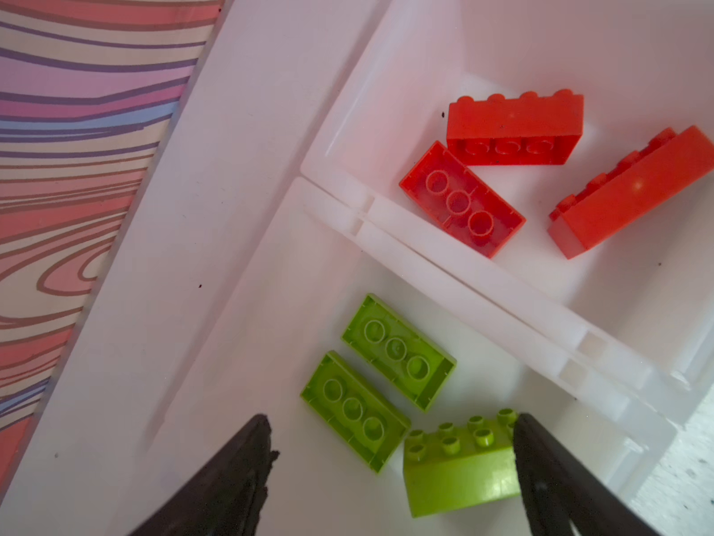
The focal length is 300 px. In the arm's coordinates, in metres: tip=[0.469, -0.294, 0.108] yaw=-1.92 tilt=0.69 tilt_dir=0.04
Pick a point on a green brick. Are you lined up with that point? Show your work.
Green brick: pixel (408, 358)
Where the gripper would land if it went straight down: (431, 383)
Offset right in the picture ≈ -0.013 m
Offset up in the picture ≈ 0.011 m
Picture right, in the arm's axes = (cos(yaw), sin(yaw)) = (cos(-1.92), sin(-1.92)) = (-0.342, -0.940)
Picture up, in the arm's axes = (-sin(yaw), cos(yaw)) = (0.940, -0.342)
Move = offset right · picture right + offset up · picture up = -0.013 · (-0.342, -0.940) + 0.011 · (0.940, -0.342) = (0.015, 0.008) m
Target = tip + move = (0.469, -0.294) + (0.015, 0.008) = (0.484, -0.286) m
Length of the move = √(0.015² + 0.008²) = 0.017 m
Lined up (within 0.02 m)? 0.017 < 0.02, so yes
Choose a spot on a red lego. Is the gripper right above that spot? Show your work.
Red lego: pixel (467, 209)
Where the gripper would land if it went straight down: (431, 383)
Offset right in the picture ≈ 0.025 m
Offset up in the picture ≈ 0.086 m
Picture right, in the arm's axes = (cos(yaw), sin(yaw)) = (cos(-1.92), sin(-1.92)) = (-0.342, -0.940)
Picture up, in the arm's axes = (-sin(yaw), cos(yaw)) = (0.940, -0.342)
Move = offset right · picture right + offset up · picture up = 0.025 · (-0.342, -0.940) + 0.086 · (0.940, -0.342) = (0.072, -0.053) m
Target = tip + move = (0.469, -0.294) + (0.072, -0.053) = (0.541, -0.347) m
Length of the move = √(0.072² + (-0.053)²) = 0.089 m
Lined up (within 0.02 m)? 0.089 ≥ 0.02, so no
